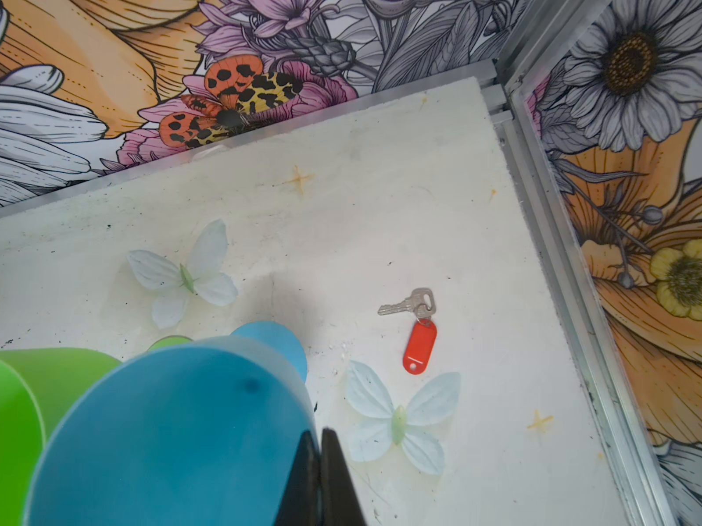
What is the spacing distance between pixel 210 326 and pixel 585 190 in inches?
15.78

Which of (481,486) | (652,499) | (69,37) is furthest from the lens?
(652,499)

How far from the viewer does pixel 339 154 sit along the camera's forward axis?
30.4 centimetres

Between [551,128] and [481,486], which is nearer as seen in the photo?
[481,486]

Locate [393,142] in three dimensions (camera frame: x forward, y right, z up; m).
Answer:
(0.309, 0.041, 0.113)

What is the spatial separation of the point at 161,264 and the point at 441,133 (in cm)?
30.8

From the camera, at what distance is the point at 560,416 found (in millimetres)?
278

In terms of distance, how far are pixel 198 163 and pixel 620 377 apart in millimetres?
471

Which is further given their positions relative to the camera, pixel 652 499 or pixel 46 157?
pixel 652 499

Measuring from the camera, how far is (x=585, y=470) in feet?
0.896

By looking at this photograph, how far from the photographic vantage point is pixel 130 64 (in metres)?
0.222

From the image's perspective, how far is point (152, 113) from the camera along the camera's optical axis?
10.48 inches

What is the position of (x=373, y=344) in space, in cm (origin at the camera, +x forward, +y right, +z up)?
(27.8, 1.9, -7.2)

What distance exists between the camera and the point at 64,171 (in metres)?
0.290

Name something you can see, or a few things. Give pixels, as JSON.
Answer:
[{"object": "blue glass", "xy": [179, 433]}]

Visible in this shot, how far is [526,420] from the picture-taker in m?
0.276

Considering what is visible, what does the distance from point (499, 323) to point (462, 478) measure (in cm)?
13.2

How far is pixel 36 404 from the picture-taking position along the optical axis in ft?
0.350
